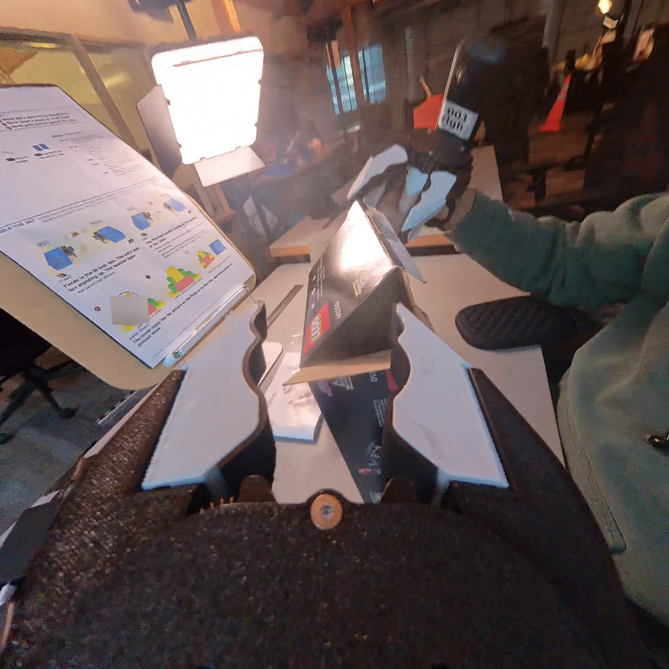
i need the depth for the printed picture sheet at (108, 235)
16.3 inches
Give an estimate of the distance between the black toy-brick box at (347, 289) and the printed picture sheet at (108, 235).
16.6 inches
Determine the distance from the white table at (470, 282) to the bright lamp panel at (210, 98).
27.4 inches
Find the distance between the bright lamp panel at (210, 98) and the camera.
23.0 inches
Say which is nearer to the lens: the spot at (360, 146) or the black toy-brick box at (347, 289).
the black toy-brick box at (347, 289)
